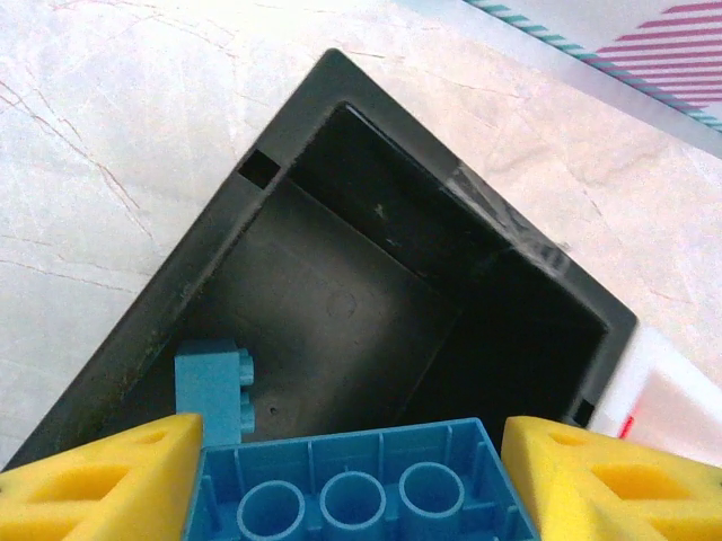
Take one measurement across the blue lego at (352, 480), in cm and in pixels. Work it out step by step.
Physical size ≈ 6.0 cm
Opposite edges: (196, 480), (509, 480)
Size in pixels = 509 − 196 = 313 px
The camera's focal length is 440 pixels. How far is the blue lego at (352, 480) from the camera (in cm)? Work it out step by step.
Depth = focal length × physical size / size in pixels = 440 × 6.0 / 313 = 8.4 cm
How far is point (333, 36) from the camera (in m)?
0.18
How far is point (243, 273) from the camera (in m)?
0.17
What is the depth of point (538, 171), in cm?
21.8
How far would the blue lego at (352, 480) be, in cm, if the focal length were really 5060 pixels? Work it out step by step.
Depth = focal length × physical size / size in pixels = 5060 × 6.0 / 313 = 97.0 cm
